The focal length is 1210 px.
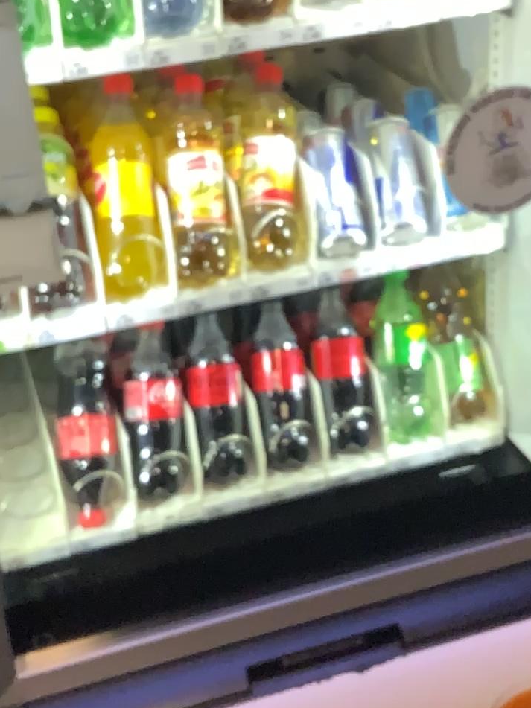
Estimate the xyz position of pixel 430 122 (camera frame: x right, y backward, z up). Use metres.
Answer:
(0.19, -1.41, 0.27)

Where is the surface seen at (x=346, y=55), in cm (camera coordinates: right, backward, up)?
(11, -168, 42)

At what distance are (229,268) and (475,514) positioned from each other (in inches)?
17.3

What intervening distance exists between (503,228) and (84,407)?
1.94 ft

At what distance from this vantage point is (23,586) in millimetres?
1239

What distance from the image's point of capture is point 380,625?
4.30ft

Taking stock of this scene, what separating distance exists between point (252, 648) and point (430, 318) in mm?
486

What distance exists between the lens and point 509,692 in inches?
52.9

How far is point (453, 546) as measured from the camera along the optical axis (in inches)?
51.9

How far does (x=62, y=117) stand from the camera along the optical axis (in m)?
1.36

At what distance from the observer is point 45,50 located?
118cm

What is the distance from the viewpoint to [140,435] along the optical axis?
1448 millimetres

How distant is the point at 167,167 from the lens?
4.22 feet

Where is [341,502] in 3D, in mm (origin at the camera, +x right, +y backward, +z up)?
(89, -1427, -175)

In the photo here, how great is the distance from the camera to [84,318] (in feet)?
3.98
